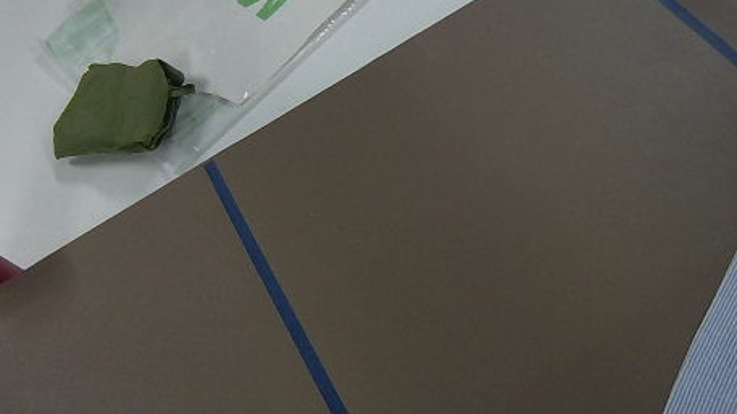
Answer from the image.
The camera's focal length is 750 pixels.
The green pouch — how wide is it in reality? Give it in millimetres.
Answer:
roughly 127 mm
